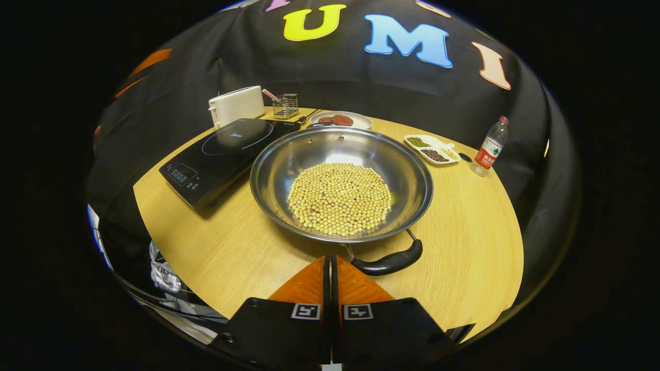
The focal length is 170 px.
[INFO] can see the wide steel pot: 1
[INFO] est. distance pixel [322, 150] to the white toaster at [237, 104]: 17 in
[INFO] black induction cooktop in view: 1
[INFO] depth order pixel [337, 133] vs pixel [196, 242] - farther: pixel [337, 133]
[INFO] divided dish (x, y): [432, 148]
